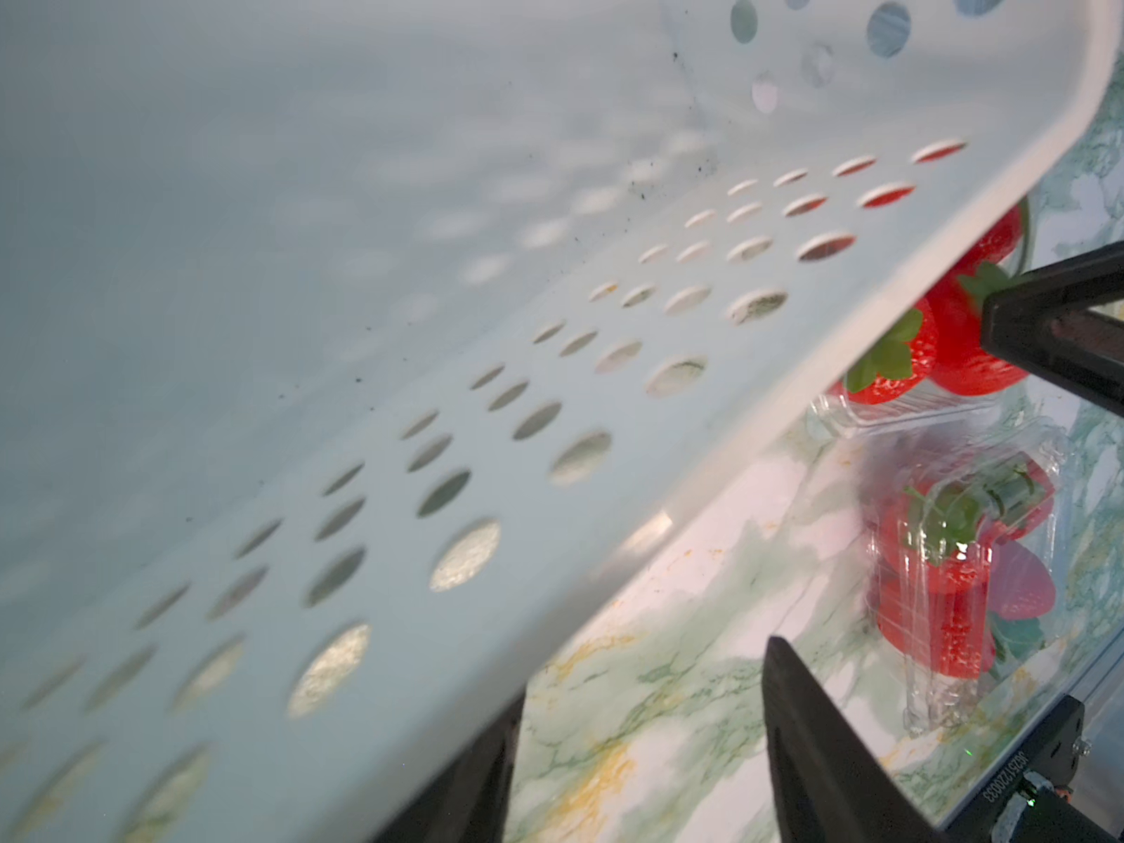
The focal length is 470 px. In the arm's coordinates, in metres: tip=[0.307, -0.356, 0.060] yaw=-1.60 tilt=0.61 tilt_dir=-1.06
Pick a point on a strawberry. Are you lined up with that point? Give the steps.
Strawberry: pixel (896, 364)
Spot straight below the gripper: (553, 566)
Gap right in the picture ≈ 0.091 m
Gap up in the picture ≈ 0.052 m
Picture right, in the arm's axes = (cos(yaw), sin(yaw)) = (cos(-1.60), sin(-1.60)) = (-0.029, -1.000)
Picture up, in the arm's axes = (-sin(yaw), cos(yaw)) = (1.000, -0.029)
Move = gap right × picture right + gap up × picture up = 0.091 × (-0.029, -1.000) + 0.052 × (1.000, -0.029) = (0.049, -0.093) m
Target = tip + move = (0.307, -0.356) + (0.049, -0.093) = (0.356, -0.449) m
Distance to move = √(0.049² + (-0.093)²) = 0.105 m
Lined up (within 0.02 m)? 0.105 ≥ 0.02, so no
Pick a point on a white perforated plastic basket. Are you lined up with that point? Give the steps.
White perforated plastic basket: pixel (324, 238)
Spot straight below the gripper: (553, 566)
Gap right in the picture ≈ -0.046 m
Gap up in the picture ≈ 0.080 m
Picture right, in the arm's axes = (cos(yaw), sin(yaw)) = (cos(-1.60), sin(-1.60)) = (-0.029, -1.000)
Picture up, in the arm's axes = (-sin(yaw), cos(yaw)) = (1.000, -0.029)
Move = gap right × picture right + gap up × picture up = -0.046 × (-0.029, -1.000) + 0.080 × (1.000, -0.029) = (0.081, 0.044) m
Target = tip + move = (0.307, -0.356) + (0.081, 0.044) = (0.388, -0.312) m
Distance to move = √(0.081² + 0.044²) = 0.092 m
Lined up (within 0.02 m)? 0.092 ≥ 0.02, so no
